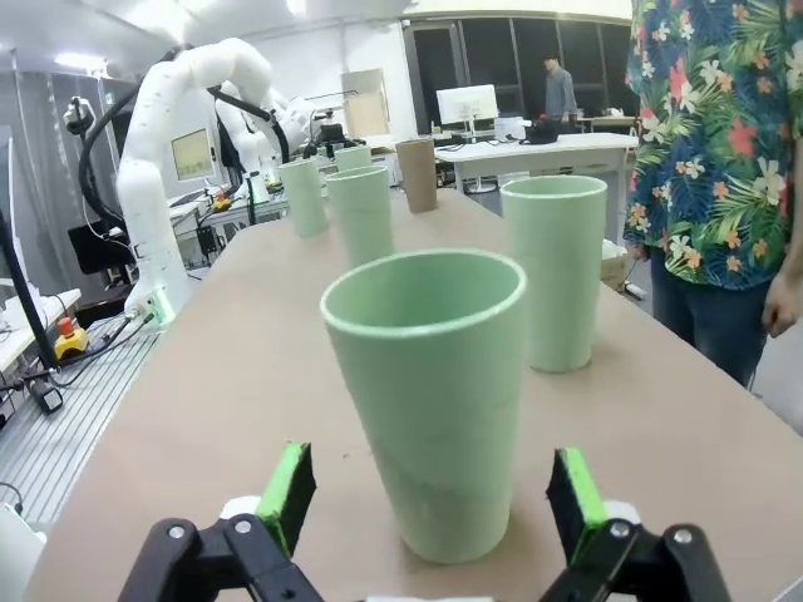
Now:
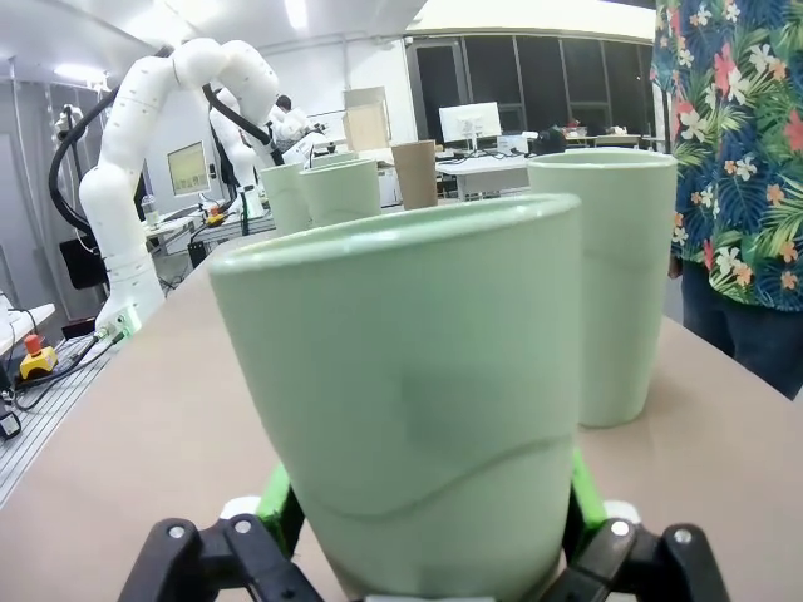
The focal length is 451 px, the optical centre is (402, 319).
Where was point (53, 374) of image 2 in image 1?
[86, 353]
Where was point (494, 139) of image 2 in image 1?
[491, 121]
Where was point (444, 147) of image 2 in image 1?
[442, 128]
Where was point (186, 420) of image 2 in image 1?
[240, 373]
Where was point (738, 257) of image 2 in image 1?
[688, 244]
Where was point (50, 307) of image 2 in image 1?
[77, 292]
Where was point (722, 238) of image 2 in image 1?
[674, 228]
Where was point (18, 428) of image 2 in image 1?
[60, 402]
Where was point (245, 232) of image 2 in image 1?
[251, 217]
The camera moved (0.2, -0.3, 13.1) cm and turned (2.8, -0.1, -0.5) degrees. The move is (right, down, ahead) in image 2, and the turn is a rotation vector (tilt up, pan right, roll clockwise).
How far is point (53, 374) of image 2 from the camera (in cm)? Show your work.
Same point in image 1: (86, 353)
Lens distortion: too large to triangulate
Depth: about 76.9 cm
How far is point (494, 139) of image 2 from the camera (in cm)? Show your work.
Same point in image 1: (491, 121)
Lens distortion: too large to triangulate
Depth: about 479.1 cm
